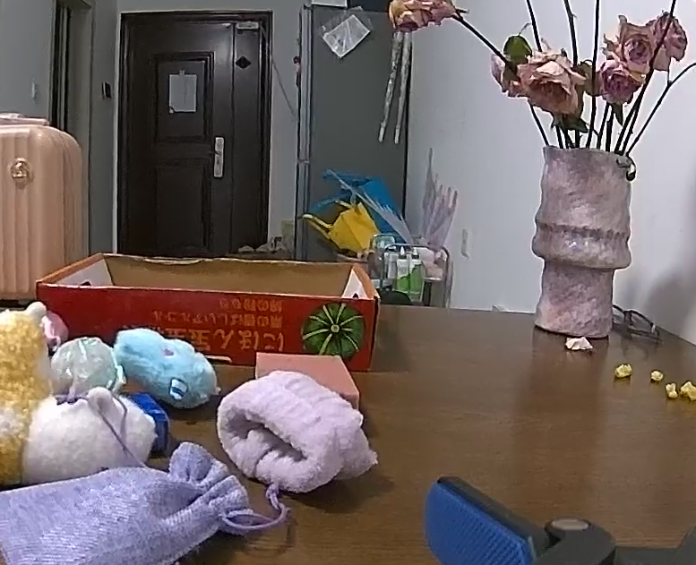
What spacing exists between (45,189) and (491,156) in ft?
4.824

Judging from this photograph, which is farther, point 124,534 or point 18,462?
point 18,462

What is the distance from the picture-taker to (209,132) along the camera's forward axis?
4.955m

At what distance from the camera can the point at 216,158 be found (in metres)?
5.005

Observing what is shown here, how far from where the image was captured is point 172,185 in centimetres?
500.7

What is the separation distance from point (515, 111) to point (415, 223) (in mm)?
1388

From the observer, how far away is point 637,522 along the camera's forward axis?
1.205ft

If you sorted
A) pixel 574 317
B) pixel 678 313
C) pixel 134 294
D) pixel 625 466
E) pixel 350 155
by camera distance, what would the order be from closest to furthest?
1. pixel 625 466
2. pixel 134 294
3. pixel 574 317
4. pixel 678 313
5. pixel 350 155

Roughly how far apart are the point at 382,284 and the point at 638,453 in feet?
6.550

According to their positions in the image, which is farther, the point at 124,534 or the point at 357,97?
the point at 357,97

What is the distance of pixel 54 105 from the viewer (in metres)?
3.724

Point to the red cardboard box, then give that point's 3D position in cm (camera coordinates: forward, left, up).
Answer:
(210, 324), at (60.4, 12.6, -3.9)

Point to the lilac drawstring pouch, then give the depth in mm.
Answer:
(112, 529), 251 mm

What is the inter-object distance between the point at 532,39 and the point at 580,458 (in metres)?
1.384

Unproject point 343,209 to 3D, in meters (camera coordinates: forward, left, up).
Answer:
(3.110, 0.017, 0.337)

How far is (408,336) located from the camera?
773mm

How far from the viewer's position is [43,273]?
30.77 inches

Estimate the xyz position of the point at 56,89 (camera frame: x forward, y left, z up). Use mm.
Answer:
(3735, 1754, 1229)

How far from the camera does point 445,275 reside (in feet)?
7.852
